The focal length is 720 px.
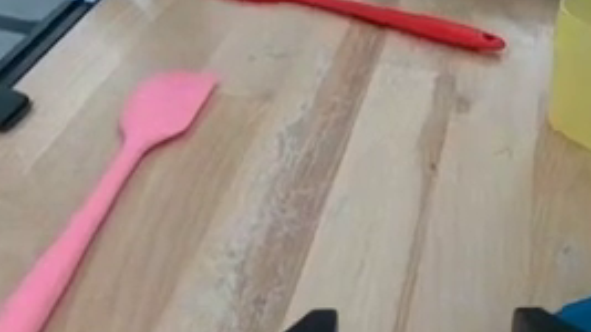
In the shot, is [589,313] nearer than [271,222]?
Yes

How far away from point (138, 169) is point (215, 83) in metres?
0.076

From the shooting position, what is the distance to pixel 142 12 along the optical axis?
46.5cm

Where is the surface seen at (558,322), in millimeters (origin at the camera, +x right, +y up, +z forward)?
(37, -22, 95)

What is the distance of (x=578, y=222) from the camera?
32.2 centimetres

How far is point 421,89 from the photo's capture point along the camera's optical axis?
40.4 cm

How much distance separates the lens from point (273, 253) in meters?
0.308

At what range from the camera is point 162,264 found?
304mm

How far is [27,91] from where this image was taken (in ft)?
1.307

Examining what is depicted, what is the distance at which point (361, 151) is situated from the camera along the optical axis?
1.184 feet

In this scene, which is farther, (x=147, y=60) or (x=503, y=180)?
(x=147, y=60)

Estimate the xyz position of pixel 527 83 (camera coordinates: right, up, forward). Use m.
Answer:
(0.135, 0.048, 0.409)

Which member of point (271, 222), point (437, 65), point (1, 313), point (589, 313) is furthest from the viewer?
point (437, 65)

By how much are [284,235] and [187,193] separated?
2.09 inches

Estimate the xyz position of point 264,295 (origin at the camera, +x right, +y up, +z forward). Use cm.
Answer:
(-1.2, -5.3, 29.1)

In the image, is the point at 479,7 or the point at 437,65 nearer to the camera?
the point at 437,65

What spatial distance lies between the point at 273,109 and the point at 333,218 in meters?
0.088

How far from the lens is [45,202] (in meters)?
0.332

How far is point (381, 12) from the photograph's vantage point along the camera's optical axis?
457 millimetres

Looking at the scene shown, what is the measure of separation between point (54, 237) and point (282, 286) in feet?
0.335

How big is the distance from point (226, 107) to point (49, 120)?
9.0cm

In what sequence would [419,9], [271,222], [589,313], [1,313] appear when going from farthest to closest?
1. [419,9]
2. [271,222]
3. [1,313]
4. [589,313]

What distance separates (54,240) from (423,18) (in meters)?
0.258
